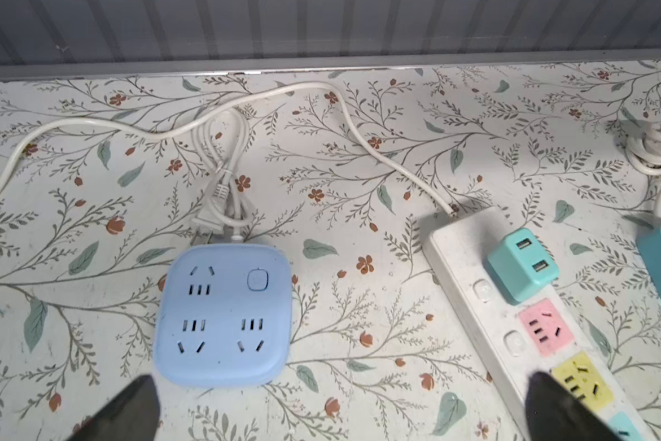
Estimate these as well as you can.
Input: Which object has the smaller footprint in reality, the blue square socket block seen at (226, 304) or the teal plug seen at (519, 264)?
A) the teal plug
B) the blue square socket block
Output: A)
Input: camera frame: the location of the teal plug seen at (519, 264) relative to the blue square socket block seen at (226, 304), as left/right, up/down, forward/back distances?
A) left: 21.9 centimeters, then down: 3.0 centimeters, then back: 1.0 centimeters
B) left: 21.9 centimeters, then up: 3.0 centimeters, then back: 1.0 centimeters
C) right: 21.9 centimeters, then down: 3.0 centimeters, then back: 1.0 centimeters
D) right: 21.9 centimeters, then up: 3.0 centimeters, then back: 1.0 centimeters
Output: D)
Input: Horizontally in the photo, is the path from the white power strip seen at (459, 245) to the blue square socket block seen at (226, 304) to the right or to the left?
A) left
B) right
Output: A)
